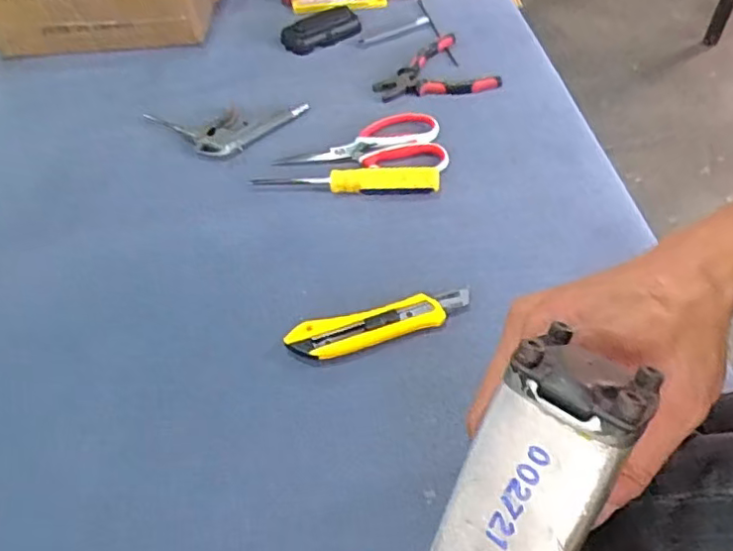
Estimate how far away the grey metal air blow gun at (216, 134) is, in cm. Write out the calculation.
Opposite edges: (143, 117), (309, 105)
Real span across the line of sight ≈ 19.2 cm
Apparent span = √((309 - 143)² + (117 - 105)²) = 166 px
Focal length ≈ 610 px
Depth = focal length · real span / apparent span = 610 · 19.2 / 166 = 70.6 cm
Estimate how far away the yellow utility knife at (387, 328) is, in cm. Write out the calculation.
Opposite edges: (286, 347), (469, 303)
Real span across the line of sight ≈ 16.6 cm
Apparent span = √((469 - 286)² + (347 - 303)²) = 188 px
Depth = focal length · real span / apparent span = 610 · 16.6 / 188 = 53.9 cm
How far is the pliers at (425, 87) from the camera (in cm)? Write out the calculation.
Opposite edges: (372, 90), (501, 77)
Real span across the line of sight ≈ 16.3 cm
Apparent span = √((501 - 372)² + (90 - 77)²) = 130 px
Depth = focal length · real span / apparent span = 610 · 16.3 / 130 = 76.5 cm
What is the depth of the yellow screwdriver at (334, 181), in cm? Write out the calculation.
Opposite edges: (251, 183), (440, 177)
Real span across the line of sight ≈ 19.8 cm
Apparent span = √((440 - 251)² + (183 - 177)²) = 189 px
Depth = focal length · real span / apparent span = 610 · 19.8 / 189 = 63.9 cm
